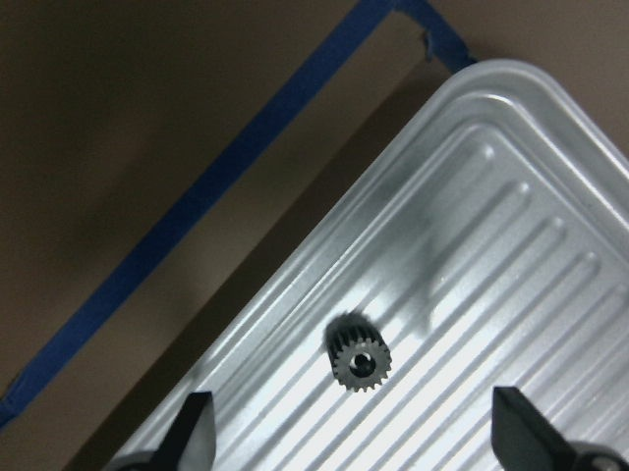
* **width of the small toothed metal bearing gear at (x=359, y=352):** 0.8in
